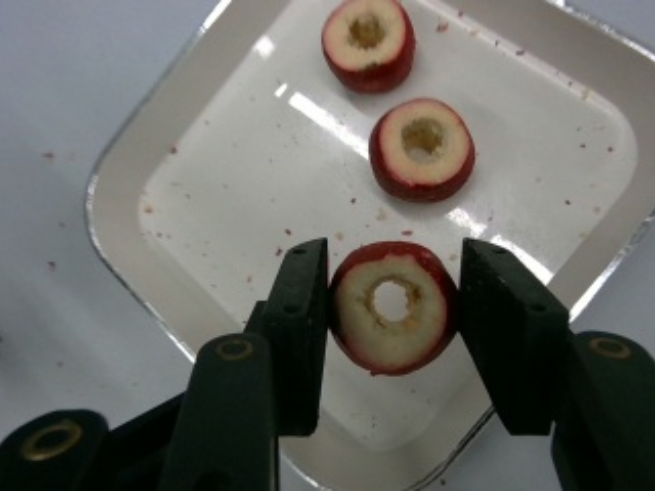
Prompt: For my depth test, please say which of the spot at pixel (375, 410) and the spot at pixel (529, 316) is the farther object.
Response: spot at pixel (375, 410)

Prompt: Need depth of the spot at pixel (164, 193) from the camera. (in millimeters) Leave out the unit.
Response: 172

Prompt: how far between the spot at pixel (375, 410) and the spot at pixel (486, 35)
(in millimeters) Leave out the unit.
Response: 127

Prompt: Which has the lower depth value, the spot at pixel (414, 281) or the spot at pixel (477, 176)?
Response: spot at pixel (414, 281)

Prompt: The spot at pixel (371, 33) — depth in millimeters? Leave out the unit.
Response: 141

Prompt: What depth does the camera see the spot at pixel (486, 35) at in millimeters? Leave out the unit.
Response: 144

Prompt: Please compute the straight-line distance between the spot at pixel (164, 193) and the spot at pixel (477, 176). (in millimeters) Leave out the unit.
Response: 114

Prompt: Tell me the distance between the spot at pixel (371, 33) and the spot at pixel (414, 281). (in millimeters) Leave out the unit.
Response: 94

